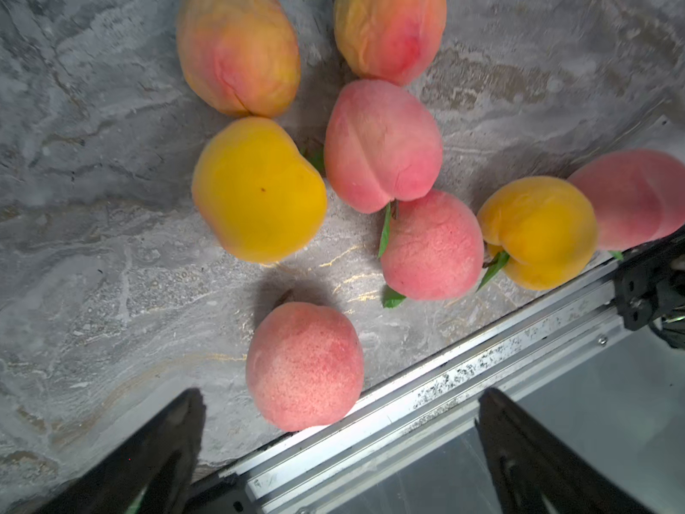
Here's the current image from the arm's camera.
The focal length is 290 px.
How far is it from the point at 201,134 over to the pink peach @ 304,366? (Unit: centimeters) Digits only. Answer: 16.3
Does the point at 549,70 appear closer to the camera than the pink peach @ 304,366 in this picture? (Y/N) Answer: N.
Which has the larger distance to the camera, the point at 201,134 or the point at 381,335? Answer: point at 381,335
How much distance separates the camera from the point at 404,472? (Unit: centimeters) Digits only. Answer: 30.0
Give me the depth of the point at 65,451. (Unit: centimeters) Digits only. Answer: 22.9
distance camera the point at 632,52
(Unit: centimeters) Digits only. Answer: 25.4
Quick one: depth of the point at 210,490? (Unit: centimeters) Digits only. Answer: 26.0
How much is the distance from the point at 404,472 to the point at 381,335? (Unit: centimeters) Digits only. Answer: 14.5
